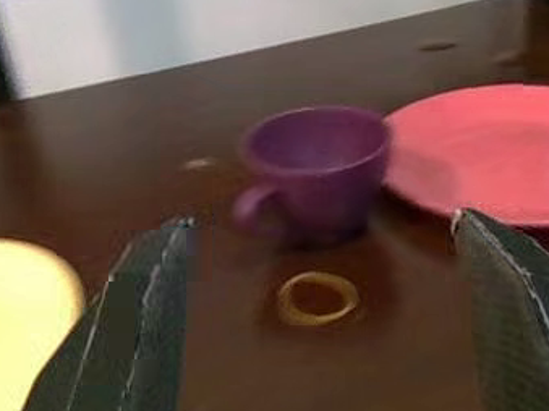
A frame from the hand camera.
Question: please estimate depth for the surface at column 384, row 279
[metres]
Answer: 0.350 metres

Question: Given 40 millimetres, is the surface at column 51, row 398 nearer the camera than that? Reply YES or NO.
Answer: NO

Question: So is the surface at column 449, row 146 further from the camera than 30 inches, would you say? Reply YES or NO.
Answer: NO

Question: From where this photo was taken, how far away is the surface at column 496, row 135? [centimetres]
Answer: 47.3 centimetres

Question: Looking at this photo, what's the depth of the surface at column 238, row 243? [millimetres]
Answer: 394 millimetres

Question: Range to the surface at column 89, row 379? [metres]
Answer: 0.073 metres

